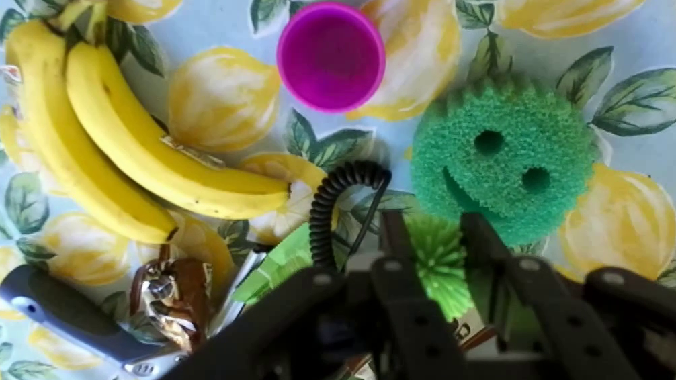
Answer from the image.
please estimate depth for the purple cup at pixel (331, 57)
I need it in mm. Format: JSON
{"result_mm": 290}

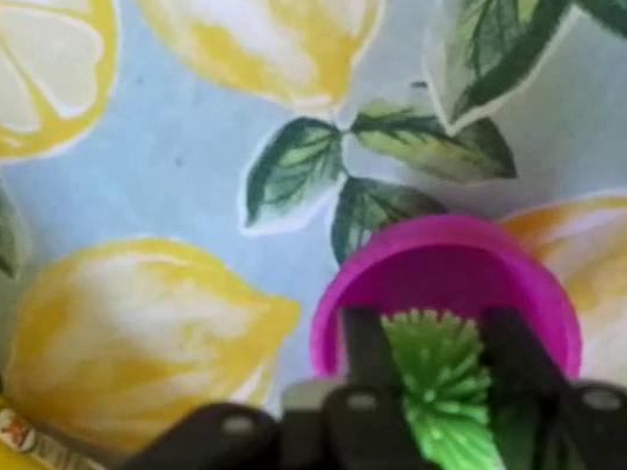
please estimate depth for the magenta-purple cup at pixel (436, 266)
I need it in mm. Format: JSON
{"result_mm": 199}

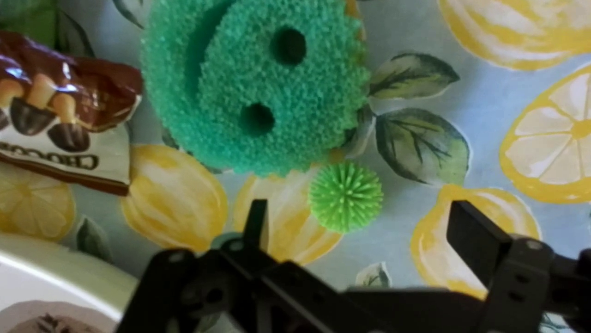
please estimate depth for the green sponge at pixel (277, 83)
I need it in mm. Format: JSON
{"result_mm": 142}

